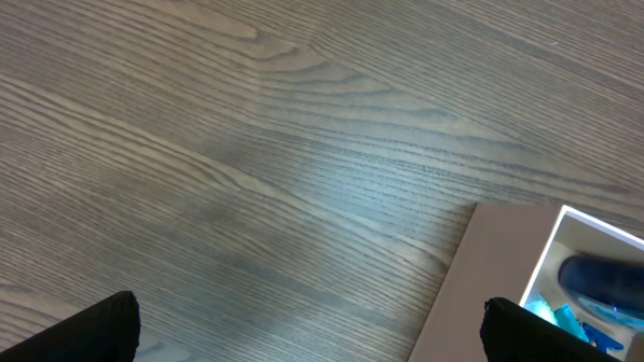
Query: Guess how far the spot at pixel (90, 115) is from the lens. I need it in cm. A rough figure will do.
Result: Approx. 30 centimeters
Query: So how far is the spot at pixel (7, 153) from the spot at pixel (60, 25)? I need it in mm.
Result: Approx. 120 millimeters
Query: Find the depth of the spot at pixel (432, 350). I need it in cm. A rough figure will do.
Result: Approx. 28 centimeters
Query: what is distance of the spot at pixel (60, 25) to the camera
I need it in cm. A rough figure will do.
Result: Approx. 30 centimeters
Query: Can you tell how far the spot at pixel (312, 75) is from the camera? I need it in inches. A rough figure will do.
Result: Approx. 12 inches
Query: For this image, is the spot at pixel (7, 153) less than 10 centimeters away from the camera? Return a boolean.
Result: False
